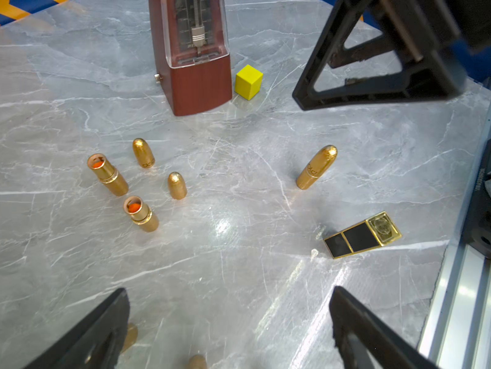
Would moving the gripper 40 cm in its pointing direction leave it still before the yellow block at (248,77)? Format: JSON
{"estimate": false}
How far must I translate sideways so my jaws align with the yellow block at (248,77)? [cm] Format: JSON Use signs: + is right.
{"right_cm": 2.5}
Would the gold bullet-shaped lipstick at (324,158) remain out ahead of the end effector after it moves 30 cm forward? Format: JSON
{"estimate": false}
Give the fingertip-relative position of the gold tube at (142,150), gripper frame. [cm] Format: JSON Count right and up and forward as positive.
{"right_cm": -10.0, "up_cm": 1.0, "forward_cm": 16.1}
